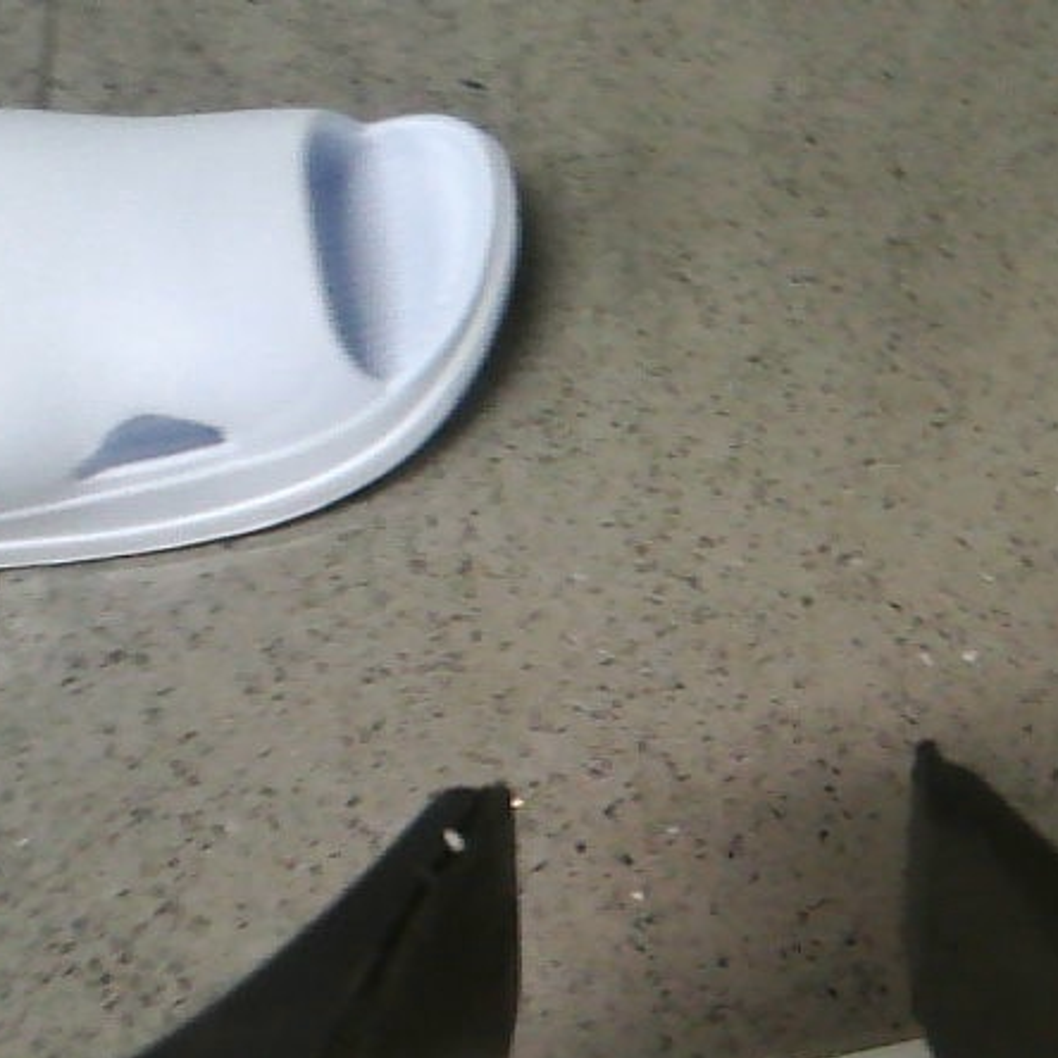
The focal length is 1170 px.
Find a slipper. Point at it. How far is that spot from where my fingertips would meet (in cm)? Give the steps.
Where the fingertips would meet: at (713, 866), depth ≈ 11.7 cm
Slipper: at (206, 320), depth ≈ 25.4 cm
Forward = object depth - fingertip depth = 25.4 - 11.7 = 13.7 cm
Right of the fingertips ≈ -10.6 cm
Down from the fingertips ≈ -8.0 cm
Straight-line distance = sqrt(forward^2 + right^2 + down^2) = sqrt(13.7^2 + (-10.6)^2 + (-8.0)^2) = 19.1 cm
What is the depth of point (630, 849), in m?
0.25
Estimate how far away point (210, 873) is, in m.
0.25
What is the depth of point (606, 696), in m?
0.26
